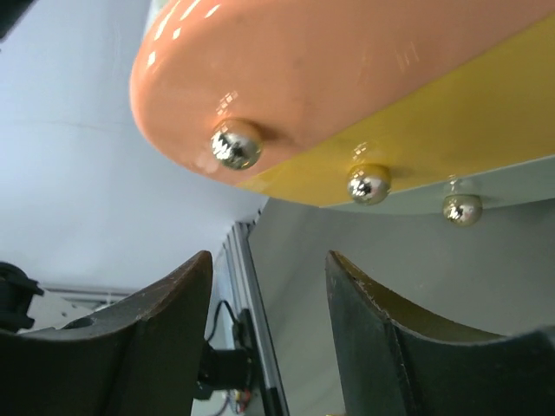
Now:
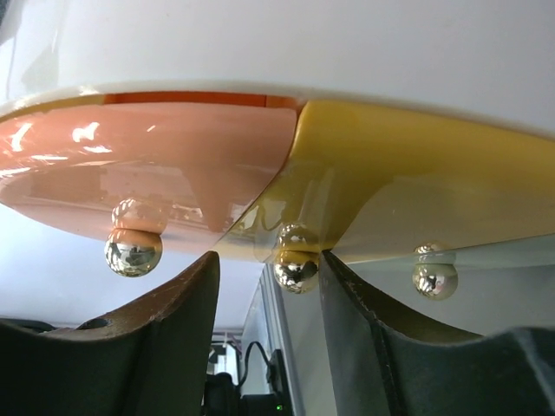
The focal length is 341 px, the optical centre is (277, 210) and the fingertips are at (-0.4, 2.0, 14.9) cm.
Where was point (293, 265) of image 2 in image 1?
[368, 178]
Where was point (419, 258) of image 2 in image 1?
[451, 188]
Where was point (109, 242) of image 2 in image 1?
[217, 136]
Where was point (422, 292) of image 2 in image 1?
[451, 219]
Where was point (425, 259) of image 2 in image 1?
[456, 189]
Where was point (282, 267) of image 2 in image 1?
[359, 179]
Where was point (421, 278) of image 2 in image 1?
[452, 207]
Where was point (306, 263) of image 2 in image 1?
[380, 176]
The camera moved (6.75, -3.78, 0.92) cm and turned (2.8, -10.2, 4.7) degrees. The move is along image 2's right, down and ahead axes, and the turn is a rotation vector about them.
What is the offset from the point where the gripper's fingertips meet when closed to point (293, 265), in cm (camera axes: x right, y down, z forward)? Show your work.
In image 1: (368, 178)
Lens distortion: small
Corrected for the turn = (368, 178) rotated by (-2.8, 10.2, -4.7) degrees = (434, 183)
Shift in x = 434 − 293 = 141 px
Pixels from centre = 434 − 277 = 157 px
Depth = (focal length × move right − pixels from centre × move ahead) ÷ shift = (341 × 6.75 − 157 × 0.92) ÷ 141 = (2301.75 − 144.44) ÷ 141 = 2157.31 ÷ 141 = 15.3 cm
Right of the camera = (x − centre x) × depth ÷ focal length = (293 − 277) × 15.3 ÷ 341 = 0.7 cm
Down from the camera = (y − centre y) × depth ÷ focal length = (265 − 210) × 15.3 ÷ 341 = 2.5 cm
Offset = (right, down, depth) − fingertips = (0.7, 2.5, 15.3) − (-0.4, 2.0, 14.9) = (1.1, 0.5, 0.4) cm
Would closing now pinch that exact spot? yes
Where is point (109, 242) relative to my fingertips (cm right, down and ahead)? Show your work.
In image 1: (217, 136)
Lens distortion: small
Corrected for the turn = (217, 136) rotated by (-2.8, 10.2, -4.7) degrees = (274, 157)
Shift in x = 274 − 109 = 165 px
Pixels from centre = 274 − 277 = -3 px
Depth = (focal length × move right − pixels from centre × move ahead) ÷ shift = (341 × 6.75 − (-3) × 0.92) ÷ 165 = (2301.75 − (-2.76)) ÷ 165 = 2304.51 ÷ 165 = 14.0 cm
Right of the camera = (x − centre x) × depth ÷ focal length = (109 − 277) × 14.0 ÷ 341 = -6.9 cm
Down from the camera = (y − centre y) × depth ÷ focal length = (242 − 210) × 14.0 ÷ 341 = 1.3 cm
Offset = (right, down, depth) − fingertips = (-6.9, 1.3, 14.0) − (-0.4, 2.0, 14.9) = (-6.5, -0.7, -0.9) cm
Would closing now pinch that exact spot? no
